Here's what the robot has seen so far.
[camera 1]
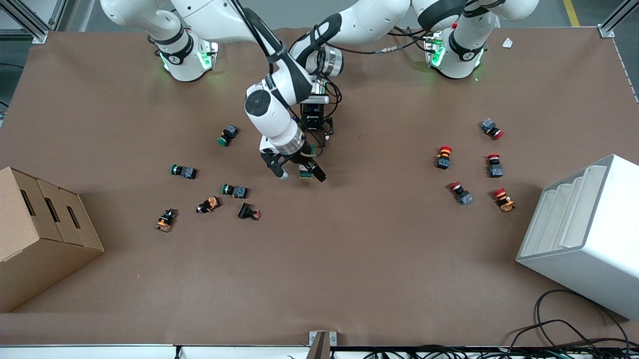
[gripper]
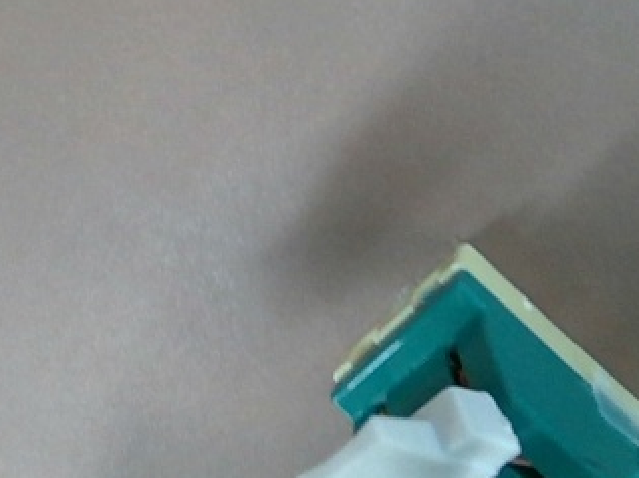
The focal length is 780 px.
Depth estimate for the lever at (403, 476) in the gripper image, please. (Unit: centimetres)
14.8 centimetres
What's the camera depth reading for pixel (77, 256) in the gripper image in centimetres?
21.8 centimetres
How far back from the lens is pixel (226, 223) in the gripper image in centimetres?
20.3 centimetres
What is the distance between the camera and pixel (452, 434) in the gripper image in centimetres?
14.5 centimetres
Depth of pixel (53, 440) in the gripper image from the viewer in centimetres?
24.1 centimetres
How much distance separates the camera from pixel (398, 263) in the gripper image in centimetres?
19.4 centimetres
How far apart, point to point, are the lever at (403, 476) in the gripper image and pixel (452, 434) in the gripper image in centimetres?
1.3 centimetres
